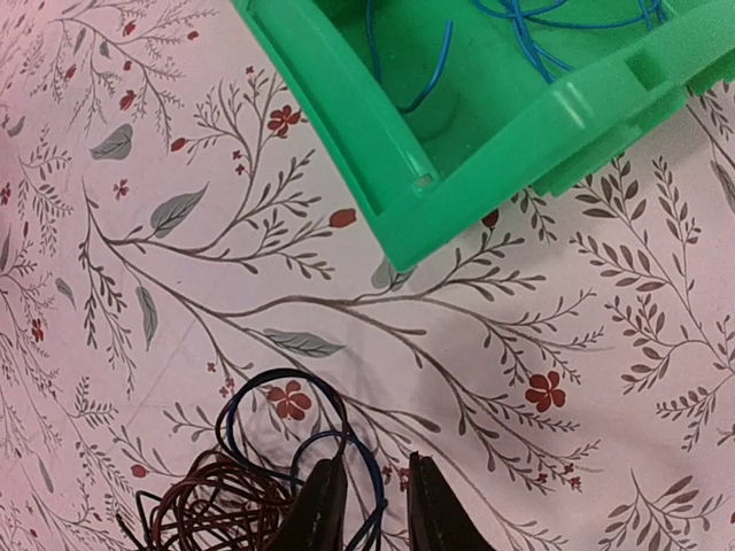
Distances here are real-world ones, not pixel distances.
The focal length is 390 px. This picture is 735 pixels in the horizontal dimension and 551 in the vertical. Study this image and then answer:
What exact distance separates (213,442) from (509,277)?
5.11 inches

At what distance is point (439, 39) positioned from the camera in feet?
0.428

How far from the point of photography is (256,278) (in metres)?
0.140

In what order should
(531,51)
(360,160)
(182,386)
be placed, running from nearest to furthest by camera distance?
(360,160) → (531,51) → (182,386)

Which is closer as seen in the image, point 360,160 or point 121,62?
point 360,160

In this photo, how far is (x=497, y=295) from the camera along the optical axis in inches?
4.89

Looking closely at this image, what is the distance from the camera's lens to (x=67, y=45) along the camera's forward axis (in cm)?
18.1

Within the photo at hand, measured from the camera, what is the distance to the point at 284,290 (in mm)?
138

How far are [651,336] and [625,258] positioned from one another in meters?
0.030

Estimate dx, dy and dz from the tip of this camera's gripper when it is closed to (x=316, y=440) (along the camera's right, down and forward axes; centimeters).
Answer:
(-2.0, 0.8, 3.9)

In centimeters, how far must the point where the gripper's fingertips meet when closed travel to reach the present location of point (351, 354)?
4.6

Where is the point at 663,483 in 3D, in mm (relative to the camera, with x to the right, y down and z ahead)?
(114, 82, 106)

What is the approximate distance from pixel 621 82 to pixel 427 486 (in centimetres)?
8.4

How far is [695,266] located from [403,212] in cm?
11.5

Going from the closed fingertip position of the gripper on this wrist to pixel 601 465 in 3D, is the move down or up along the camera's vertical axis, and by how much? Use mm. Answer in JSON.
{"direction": "down", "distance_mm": 17}

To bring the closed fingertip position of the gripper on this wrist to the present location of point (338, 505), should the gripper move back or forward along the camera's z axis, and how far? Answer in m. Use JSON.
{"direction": "back", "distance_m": 0.020}

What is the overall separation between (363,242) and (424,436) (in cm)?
7.0

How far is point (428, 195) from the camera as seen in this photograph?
81 mm

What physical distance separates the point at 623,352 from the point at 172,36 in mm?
245

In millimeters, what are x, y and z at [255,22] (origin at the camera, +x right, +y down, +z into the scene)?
(-38, -85, 110)

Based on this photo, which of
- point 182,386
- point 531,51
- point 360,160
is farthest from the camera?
point 182,386

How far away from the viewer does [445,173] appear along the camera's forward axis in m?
0.127

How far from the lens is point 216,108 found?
149 mm

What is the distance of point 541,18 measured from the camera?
0.123 metres

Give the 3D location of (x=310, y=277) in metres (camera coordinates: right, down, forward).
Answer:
(-0.020, 0.002, 0.136)

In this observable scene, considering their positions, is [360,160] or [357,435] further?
[357,435]

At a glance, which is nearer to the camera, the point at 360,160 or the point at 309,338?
the point at 360,160
